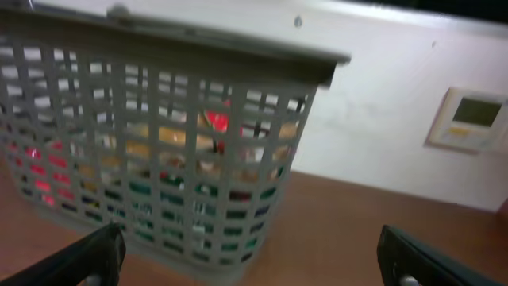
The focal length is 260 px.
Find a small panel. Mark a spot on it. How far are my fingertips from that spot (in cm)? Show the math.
Where the fingertips would meet: pixel (251, 236), depth ≈ 9.5 cm
Small panel: pixel (472, 119), depth ≈ 53.7 cm
Ahead = object depth − fingertip depth = 53.7 − 9.5 = 44.2 cm
Right of the fingertips ≈ 46.6 cm
Down from the fingertips ≈ -8.2 cm
Straight-line distance = √(ahead² + right² + down²) = √(44.2² + 46.6² + (-8.2)²) = 64.7 cm
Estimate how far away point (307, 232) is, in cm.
42.6
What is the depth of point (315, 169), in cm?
63.5
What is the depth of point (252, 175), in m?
0.234
